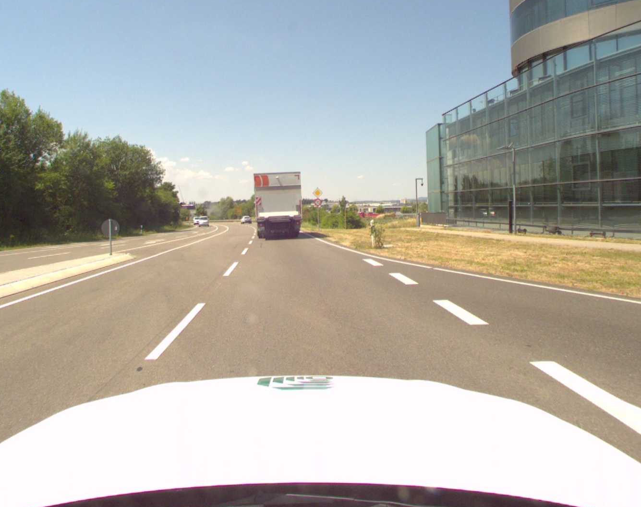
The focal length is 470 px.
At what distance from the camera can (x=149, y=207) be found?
6378cm

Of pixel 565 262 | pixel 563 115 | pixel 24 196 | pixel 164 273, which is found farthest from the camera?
pixel 24 196

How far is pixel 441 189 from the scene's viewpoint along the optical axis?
1890 inches

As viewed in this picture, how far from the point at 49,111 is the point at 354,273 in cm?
3838

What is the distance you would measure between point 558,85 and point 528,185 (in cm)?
563

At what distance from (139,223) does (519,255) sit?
58373mm

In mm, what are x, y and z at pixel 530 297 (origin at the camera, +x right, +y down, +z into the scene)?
(3287, 650, 7738)

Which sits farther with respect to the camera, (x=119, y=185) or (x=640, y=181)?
(x=119, y=185)

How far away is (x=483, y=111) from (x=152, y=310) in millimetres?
31214

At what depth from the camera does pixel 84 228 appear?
46993 mm

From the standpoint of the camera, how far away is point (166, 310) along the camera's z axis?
6.98m

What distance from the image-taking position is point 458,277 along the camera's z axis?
31.9 feet

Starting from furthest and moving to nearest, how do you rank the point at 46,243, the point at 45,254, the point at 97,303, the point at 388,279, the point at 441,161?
the point at 441,161
the point at 46,243
the point at 45,254
the point at 388,279
the point at 97,303

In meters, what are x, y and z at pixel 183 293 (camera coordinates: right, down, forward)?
(-2.50, 0.70, 8.38)

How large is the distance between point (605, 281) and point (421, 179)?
34.0 meters

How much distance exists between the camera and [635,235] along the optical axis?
21.6 metres

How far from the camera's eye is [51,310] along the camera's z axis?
7.02 metres

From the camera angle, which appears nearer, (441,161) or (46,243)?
(46,243)

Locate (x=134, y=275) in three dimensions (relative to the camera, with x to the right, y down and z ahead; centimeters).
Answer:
(-446, 49, 1095)

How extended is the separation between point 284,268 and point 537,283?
17.9 ft

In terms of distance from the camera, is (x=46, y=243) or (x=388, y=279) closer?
(x=388, y=279)

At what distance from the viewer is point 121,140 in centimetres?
5573

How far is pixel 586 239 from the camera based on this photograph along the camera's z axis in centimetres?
2008
